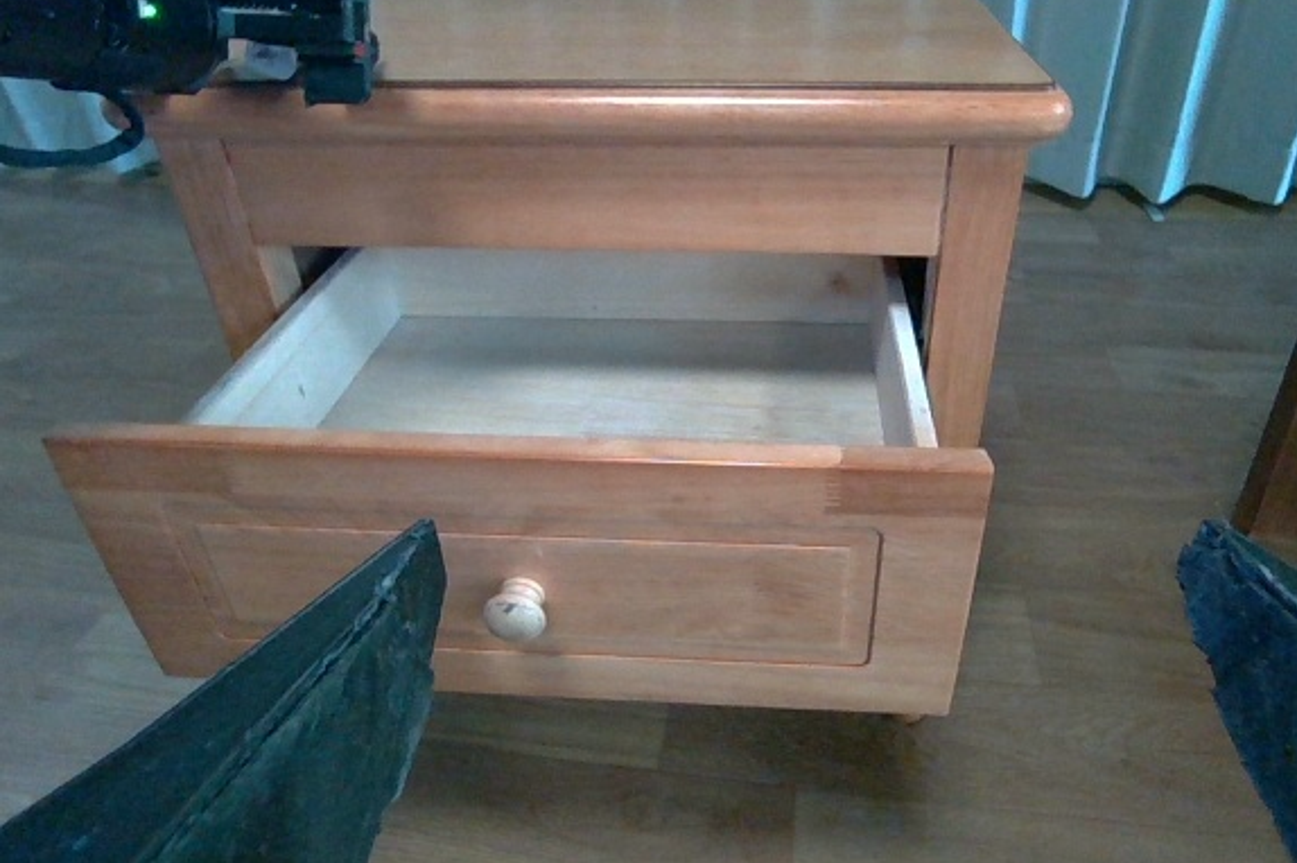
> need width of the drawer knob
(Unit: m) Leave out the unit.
0.023
